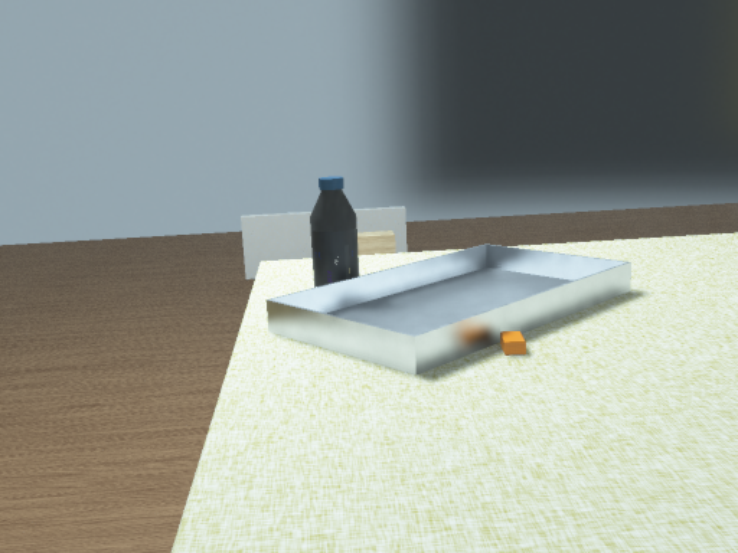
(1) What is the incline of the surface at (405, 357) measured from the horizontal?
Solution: 90 degrees.
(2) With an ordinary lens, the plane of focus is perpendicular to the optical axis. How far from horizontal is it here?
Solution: 77 degrees.
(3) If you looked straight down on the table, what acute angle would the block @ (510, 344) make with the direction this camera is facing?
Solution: 3 degrees.
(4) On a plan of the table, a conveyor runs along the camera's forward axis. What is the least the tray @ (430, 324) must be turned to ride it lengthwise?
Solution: 47 degrees.
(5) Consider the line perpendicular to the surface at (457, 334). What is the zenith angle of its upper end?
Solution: 90 degrees.
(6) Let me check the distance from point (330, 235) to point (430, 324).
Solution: 0.17 m.
